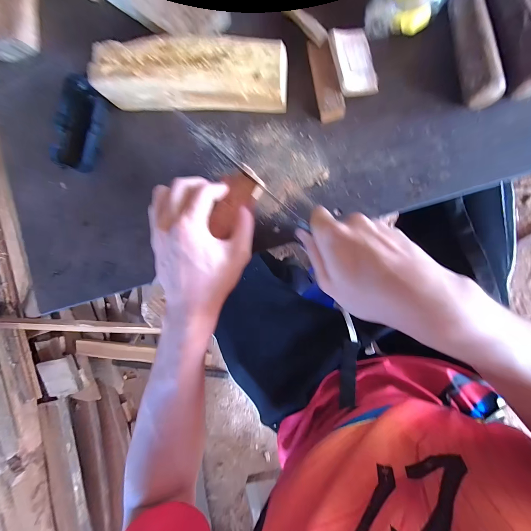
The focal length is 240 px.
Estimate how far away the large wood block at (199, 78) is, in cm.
26.1
